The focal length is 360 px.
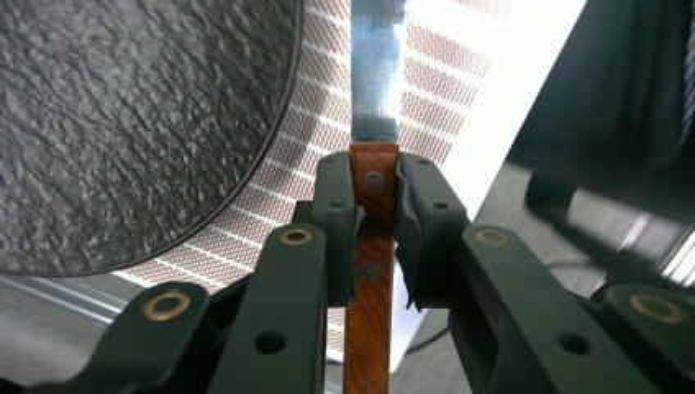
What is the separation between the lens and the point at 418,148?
154mm

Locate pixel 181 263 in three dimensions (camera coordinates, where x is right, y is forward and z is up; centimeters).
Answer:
(-7.7, 16.5, -3.1)

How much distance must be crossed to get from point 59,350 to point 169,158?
12.2 centimetres

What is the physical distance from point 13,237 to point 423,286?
16.3 centimetres

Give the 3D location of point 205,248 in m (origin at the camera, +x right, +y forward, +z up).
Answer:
(-0.065, 0.163, -0.024)

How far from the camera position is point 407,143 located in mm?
153

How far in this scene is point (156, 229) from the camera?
0.140 meters

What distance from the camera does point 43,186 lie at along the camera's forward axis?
14.1 cm

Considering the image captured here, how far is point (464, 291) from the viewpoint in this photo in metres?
0.078

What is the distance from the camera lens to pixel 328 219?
3.06 inches

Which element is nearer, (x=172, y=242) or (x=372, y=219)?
(x=372, y=219)

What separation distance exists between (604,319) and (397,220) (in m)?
0.049

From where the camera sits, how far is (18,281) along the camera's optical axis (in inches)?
6.54

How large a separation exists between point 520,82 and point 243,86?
111 millimetres

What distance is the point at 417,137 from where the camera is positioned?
15.2 centimetres

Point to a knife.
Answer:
[376, 99]

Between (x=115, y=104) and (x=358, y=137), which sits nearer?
(x=358, y=137)

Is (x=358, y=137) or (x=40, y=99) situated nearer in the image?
(x=358, y=137)
